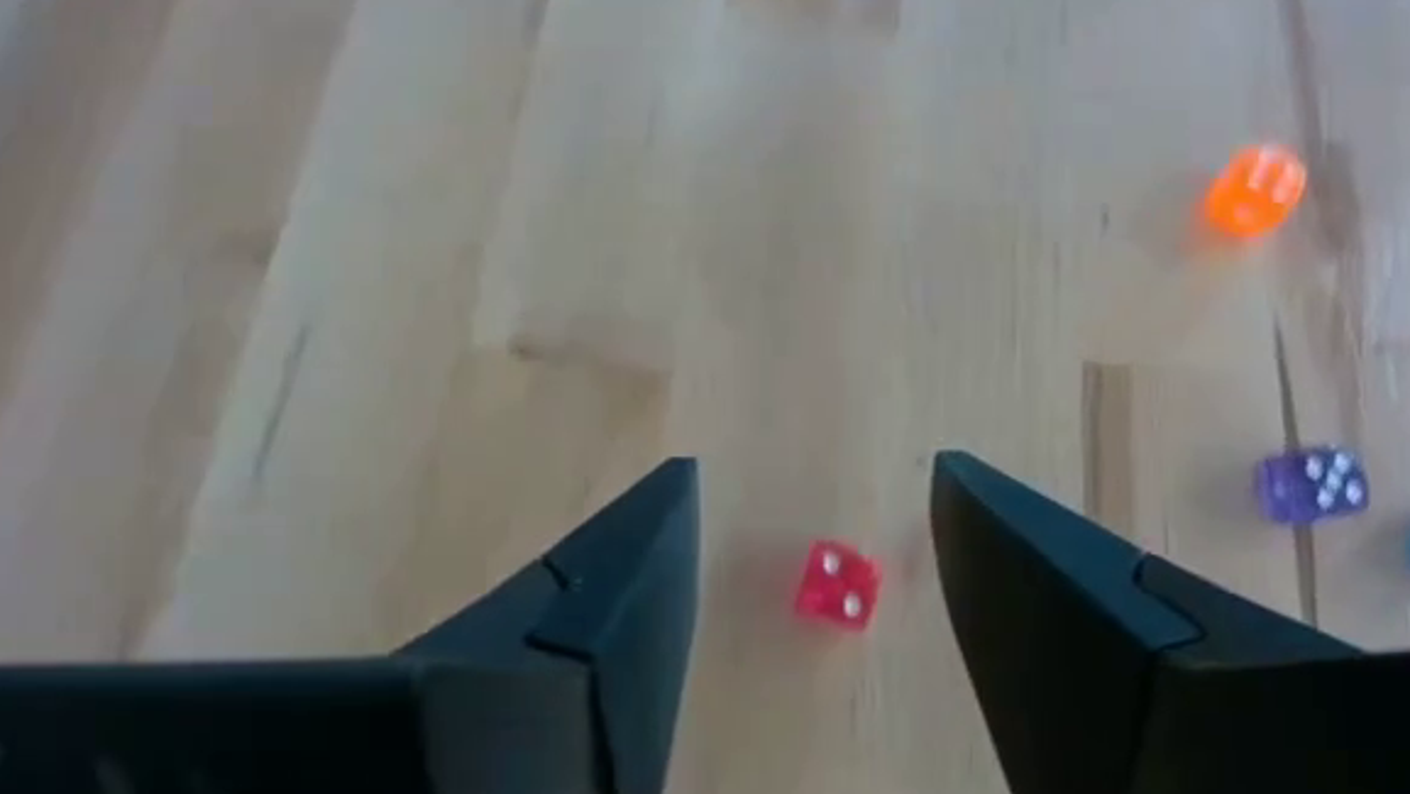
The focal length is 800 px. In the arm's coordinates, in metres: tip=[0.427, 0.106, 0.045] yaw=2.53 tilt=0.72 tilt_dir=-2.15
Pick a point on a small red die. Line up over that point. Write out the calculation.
Small red die: at (839, 590)
Spot straight below the gripper: (817, 545)
Gap right in the picture ≈ 0.004 m
Gap up in the picture ≈ -0.009 m
Picture right, in the arm's axes = (cos(yaw), sin(yaw)) = (cos(2.53), sin(2.53)) = (-0.819, 0.574)
Picture up, in the arm's axes = (-sin(yaw), cos(yaw)) = (-0.574, -0.819)
Move = gap right × picture right + gap up × picture up = 0.004 × (-0.819, 0.574) + (-0.009) × (-0.574, -0.819) = (0.002, 0.010) m
Target = tip + move = (0.427, 0.106) + (0.002, 0.010) = (0.429, 0.116) m
Distance to move = √(0.002² + 0.010²) = 0.010 m
Lined up to begin with (within 0.02 m)? 0.010 < 0.02, so yes
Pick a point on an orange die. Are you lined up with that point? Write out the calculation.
Orange die: at (1257, 189)
Spot straight below the gripper: (817, 545)
Gap right in the picture ≈ 0.098 m
Gap up in the picture ≈ 0.077 m
Picture right, in the arm's axes = (cos(yaw), sin(yaw)) = (cos(2.53), sin(2.53)) = (-0.819, 0.574)
Picture up, in the arm's axes = (-sin(yaw), cos(yaw)) = (-0.574, -0.819)
Move = gap right × picture right + gap up × picture up = 0.098 × (-0.819, 0.574) + 0.077 × (-0.574, -0.819) = (-0.124, -0.007) m
Target = tip + move = (0.427, 0.106) + (-0.124, -0.007) = (0.303, 0.099) m
Distance to move = √((-0.124)² + (-0.007)²) = 0.124 m
Lined up (within 0.02 m)? 0.124 ≥ 0.02, so no
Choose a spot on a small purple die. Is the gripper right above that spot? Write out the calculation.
Small purple die: at (1311, 480)
Spot straight below the gripper: (817, 545)
Gap right in the picture ≈ 0.096 m
Gap up in the picture ≈ 0.013 m
Picture right, in the arm's axes = (cos(yaw), sin(yaw)) = (cos(2.53), sin(2.53)) = (-0.819, 0.574)
Picture up, in the arm's axes = (-sin(yaw), cos(yaw)) = (-0.574, -0.819)
Move = gap right × picture right + gap up × picture up = 0.096 × (-0.819, 0.574) + 0.013 × (-0.574, -0.819) = (-0.086, 0.044) m
Target = tip + move = (0.427, 0.106) + (-0.086, 0.044) = (0.341, 0.150) m
Distance to move = √((-0.086)² + 0.044²) = 0.097 m
Lined up (within 0.02 m)? 0.097 ≥ 0.02, so no
